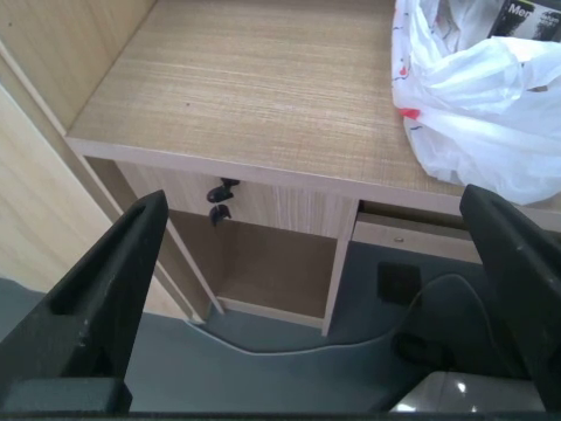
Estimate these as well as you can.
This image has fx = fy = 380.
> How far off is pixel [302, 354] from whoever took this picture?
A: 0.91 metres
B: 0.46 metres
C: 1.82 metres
A
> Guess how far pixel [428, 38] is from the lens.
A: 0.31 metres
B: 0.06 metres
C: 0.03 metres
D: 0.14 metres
A
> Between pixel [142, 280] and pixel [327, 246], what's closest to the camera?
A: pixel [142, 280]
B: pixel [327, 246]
A
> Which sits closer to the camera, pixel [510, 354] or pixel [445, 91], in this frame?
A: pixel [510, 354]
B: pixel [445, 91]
B
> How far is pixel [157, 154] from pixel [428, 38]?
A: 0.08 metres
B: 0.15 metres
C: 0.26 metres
C
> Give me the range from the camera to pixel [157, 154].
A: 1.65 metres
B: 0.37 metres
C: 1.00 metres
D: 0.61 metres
B
